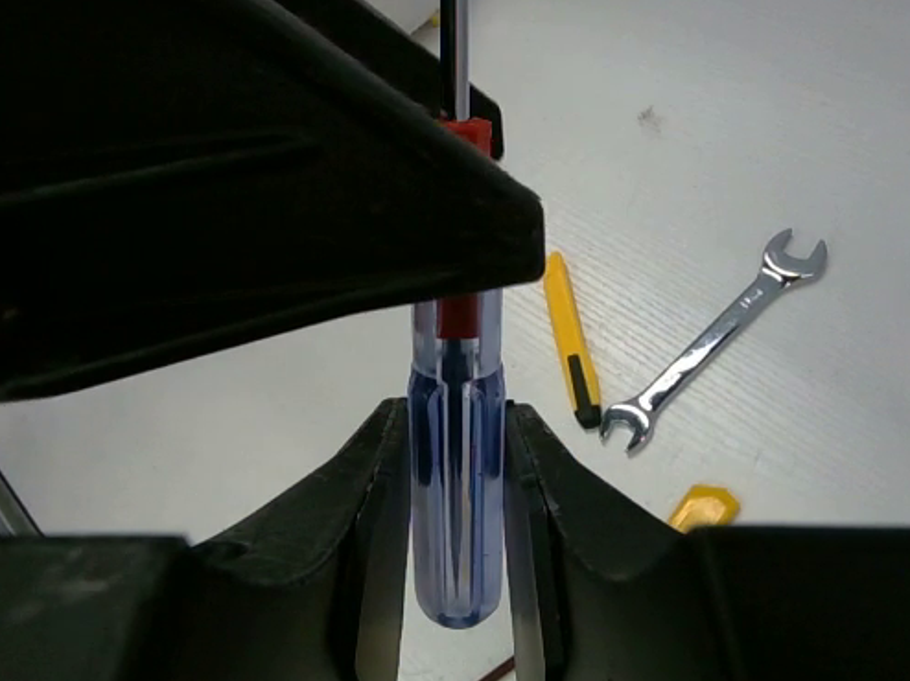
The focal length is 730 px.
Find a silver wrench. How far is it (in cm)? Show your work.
Pixel: (783, 271)
Opposite edges: (603, 441), (795, 258)
Apparent size = √((795 - 603)² + (441 - 258)²) = 265 px
Actual size ≈ 13.4 cm
Distance from the camera = focal length × actual size / apparent size = 730 × 13.4 / 265 = 36.9 cm
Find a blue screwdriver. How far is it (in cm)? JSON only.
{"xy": [455, 383], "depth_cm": 13.1}
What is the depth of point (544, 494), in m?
0.092
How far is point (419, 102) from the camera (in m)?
0.145
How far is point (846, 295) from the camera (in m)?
0.354
